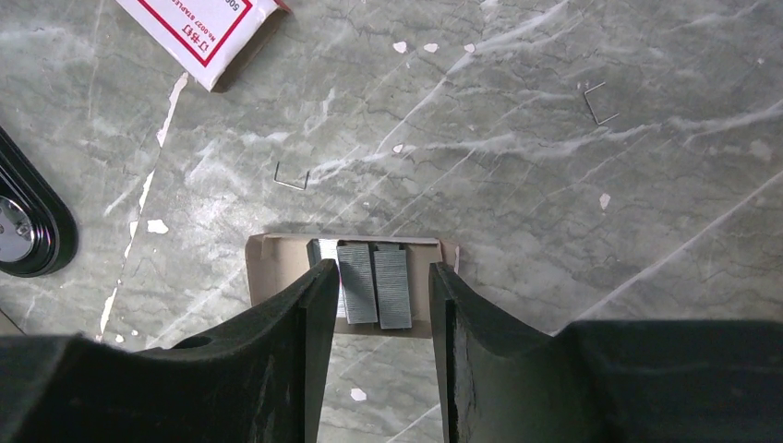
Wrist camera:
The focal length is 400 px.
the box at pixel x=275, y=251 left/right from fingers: left: 4 cm
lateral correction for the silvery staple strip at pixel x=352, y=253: left
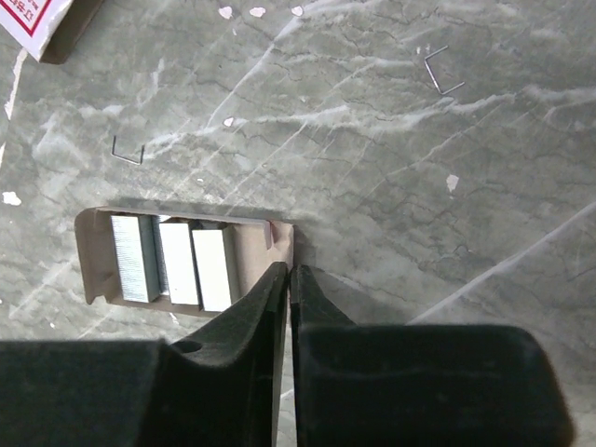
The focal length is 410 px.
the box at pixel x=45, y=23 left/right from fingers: left: 8 cm
